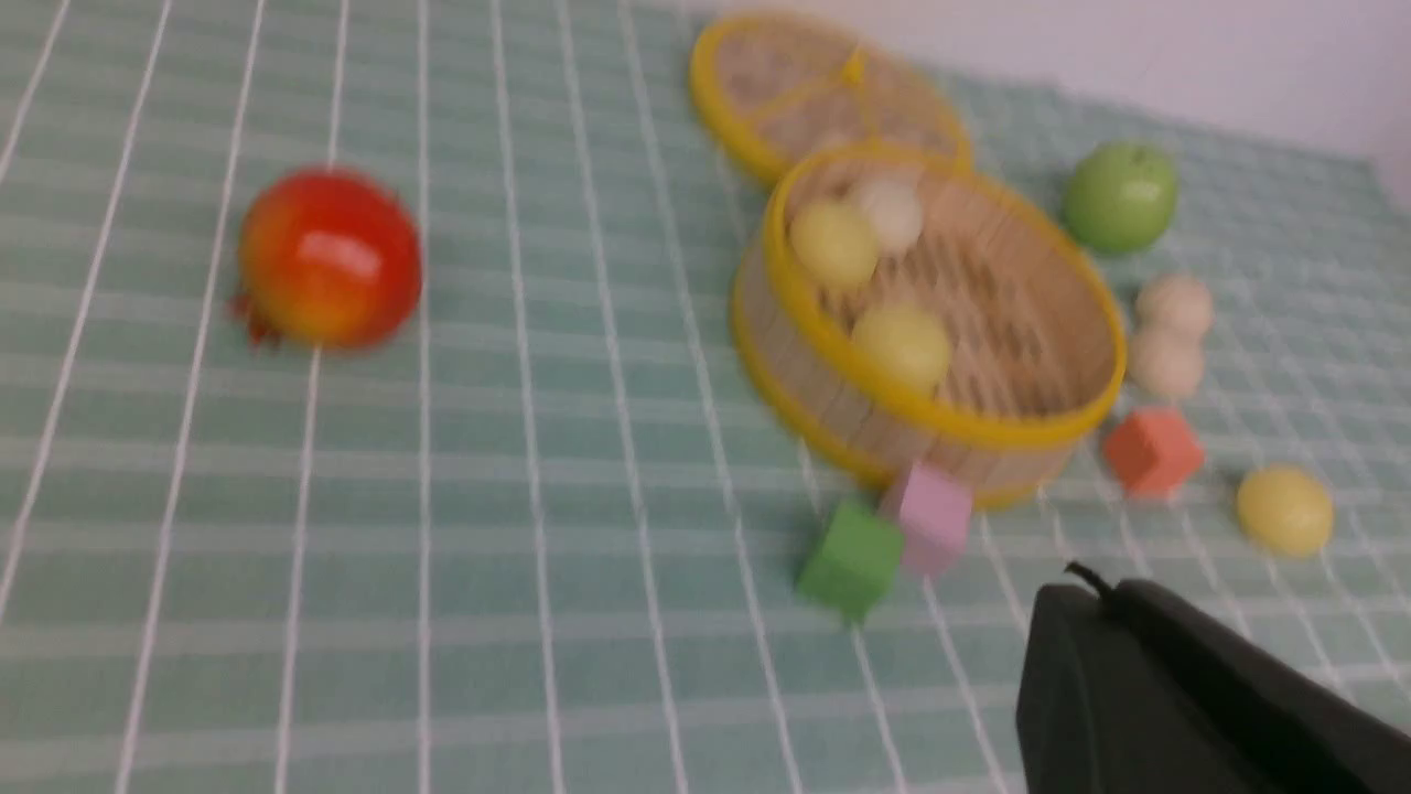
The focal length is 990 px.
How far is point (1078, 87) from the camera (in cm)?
90.8
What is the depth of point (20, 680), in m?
0.33
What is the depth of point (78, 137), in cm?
49.5
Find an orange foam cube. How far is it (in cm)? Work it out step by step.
Pixel: (1153, 453)
Edges: (1117, 477), (1188, 425)
Size in the image = √((1188 − 1117)² + (477 − 425)²) = 88 px
Physical size ≈ 5.1 cm
Distance = focal length × physical size / size in the image = 990 × 5.1 / 88 = 57.4 cm
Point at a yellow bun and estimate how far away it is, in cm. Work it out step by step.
Pixel: (1281, 500)
Edges: (1285, 464), (1285, 554)
Size in the image = 554 − 464 = 90 px
Physical size ≈ 5.4 cm
Distance = focal length × physical size / size in the image = 990 × 5.4 / 90 = 59.4 cm
